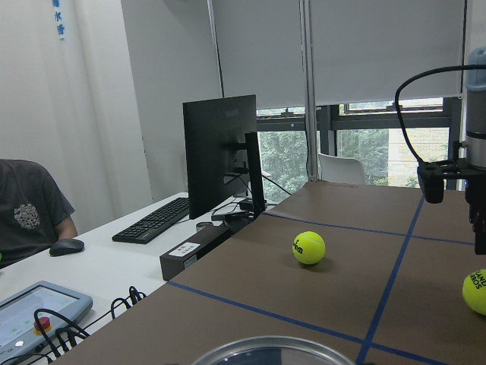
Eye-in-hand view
From the camera's view, which way should the ball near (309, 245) be slid if it is meant to get closer to the monitor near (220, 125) sideways: right or left? Answer: left
An instruction says 'move ___ from the ball to reach the monitor' in the camera's view. Which word would make it wrong, right or left? Answer: right
If the two objects were slid sideways until they lined up along the camera's line of sight, which would be blocked from view, the monitor or the ball? Answer: the monitor
Suppose scene points in front of the lens get negative z values. Which object's z is the minimum of the two, the ball or the monitor? Answer: the monitor
